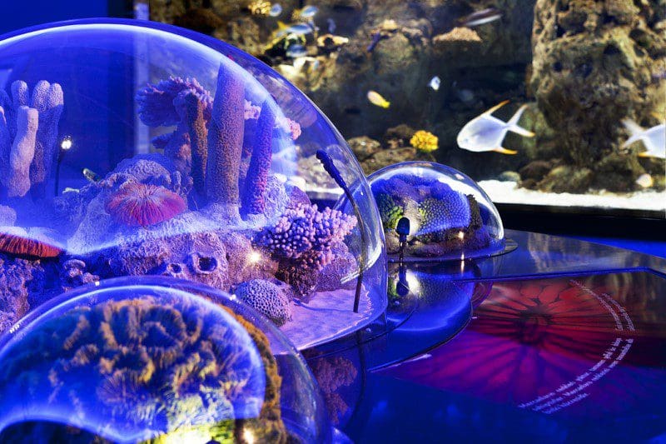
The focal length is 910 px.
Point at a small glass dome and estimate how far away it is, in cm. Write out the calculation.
Position in the image: (434, 213)
Edges: (368, 178), (504, 243)
Span in pixels = √((504 - 368)² + (243 - 178)²) = 151 px
Actual span ≈ 47.4 cm
Depth = focal length · actual span / span in pixels = 910 · 47.4 / 151 = 285.7 cm
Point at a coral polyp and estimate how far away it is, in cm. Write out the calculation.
Position in the image: (143, 205)
Edges: (104, 206), (186, 204)
Span in pixels = √((186 - 104)² + (206 - 204)²) = 82 px
Actual span ≈ 15.2 cm
Depth = focal length · actual span / span in pixels = 910 · 15.2 / 82 = 168.7 cm
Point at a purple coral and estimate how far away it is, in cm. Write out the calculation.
Position in the image: (226, 139)
Edges: (221, 202), (222, 64)
Span in pixels = √((222 - 221)² + (202 - 64)²) = 138 px
Actual span ≈ 27.4 cm
Depth = focal length · actual span / span in pixels = 910 · 27.4 / 138 = 180.7 cm
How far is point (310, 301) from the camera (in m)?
1.90
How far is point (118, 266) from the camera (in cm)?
166.4
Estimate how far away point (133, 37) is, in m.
1.89
